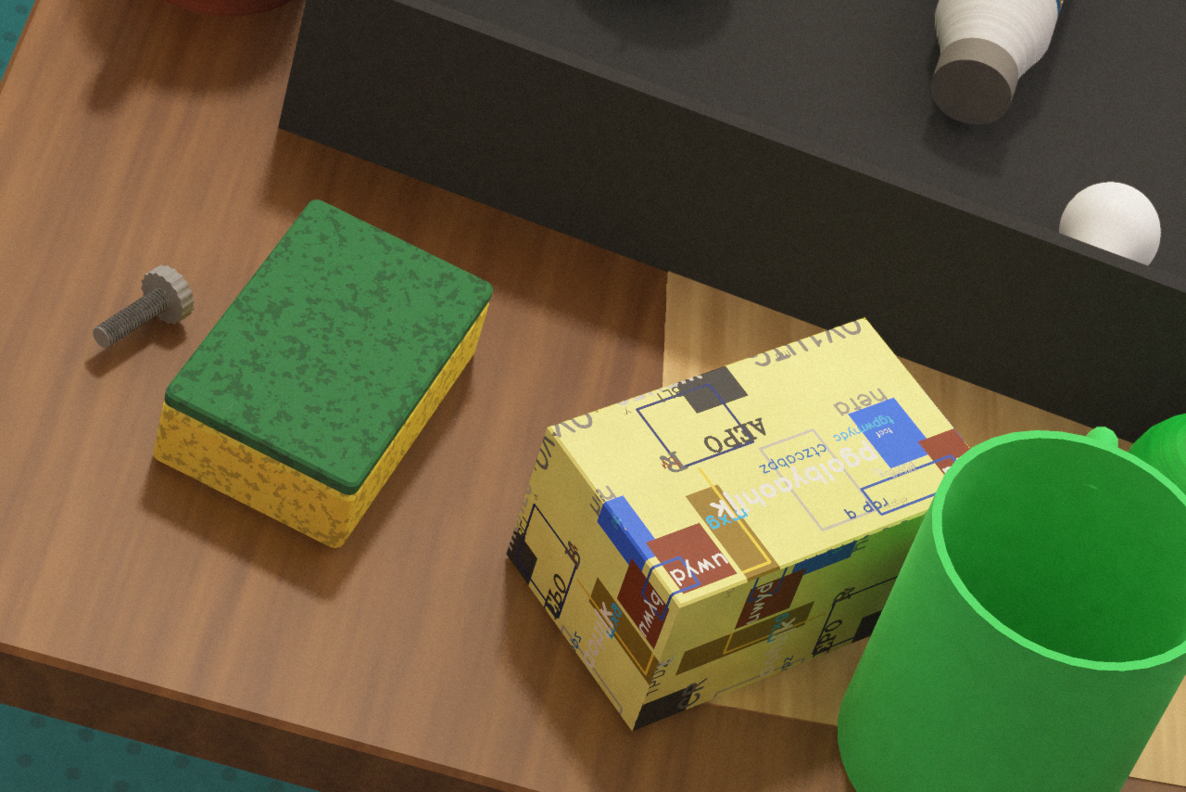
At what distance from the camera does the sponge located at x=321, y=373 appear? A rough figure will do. 118 centimeters
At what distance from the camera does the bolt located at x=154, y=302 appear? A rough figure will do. 121 centimeters
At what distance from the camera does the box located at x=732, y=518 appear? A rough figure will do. 114 centimeters
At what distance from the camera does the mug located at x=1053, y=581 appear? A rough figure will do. 118 centimeters
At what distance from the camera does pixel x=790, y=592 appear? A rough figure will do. 115 centimeters
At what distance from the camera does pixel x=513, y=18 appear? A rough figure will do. 136 centimeters
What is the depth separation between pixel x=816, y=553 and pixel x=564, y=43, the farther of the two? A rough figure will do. 22 centimeters
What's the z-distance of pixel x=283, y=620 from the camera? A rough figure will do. 116 centimeters
